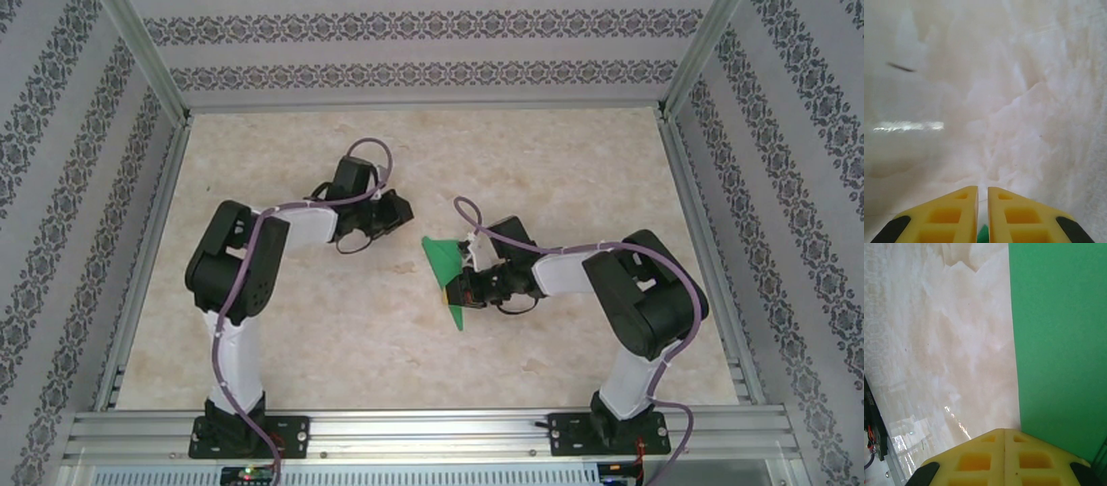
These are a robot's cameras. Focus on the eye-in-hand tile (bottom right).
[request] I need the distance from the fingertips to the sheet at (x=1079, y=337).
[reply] roughly 57 mm
